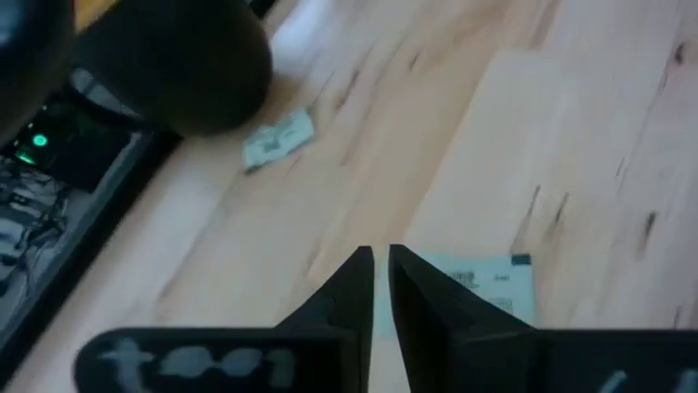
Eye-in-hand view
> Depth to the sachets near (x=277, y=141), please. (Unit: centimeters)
22.7 centimeters
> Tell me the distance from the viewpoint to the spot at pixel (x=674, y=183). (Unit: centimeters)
12.1 centimeters
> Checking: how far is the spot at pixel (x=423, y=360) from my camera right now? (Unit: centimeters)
7.1 centimeters
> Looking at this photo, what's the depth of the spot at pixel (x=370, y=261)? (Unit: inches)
3.6 inches
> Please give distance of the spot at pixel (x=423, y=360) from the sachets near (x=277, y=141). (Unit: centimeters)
18.2 centimeters
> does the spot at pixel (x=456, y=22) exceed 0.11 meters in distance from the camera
yep
